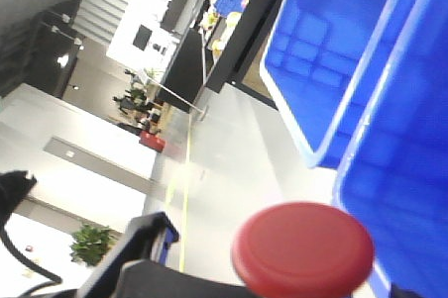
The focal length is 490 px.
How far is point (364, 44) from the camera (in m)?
0.782
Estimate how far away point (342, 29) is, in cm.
77.5
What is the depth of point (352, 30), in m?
0.775
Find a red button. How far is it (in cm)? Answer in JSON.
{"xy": [303, 254], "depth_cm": 12.8}
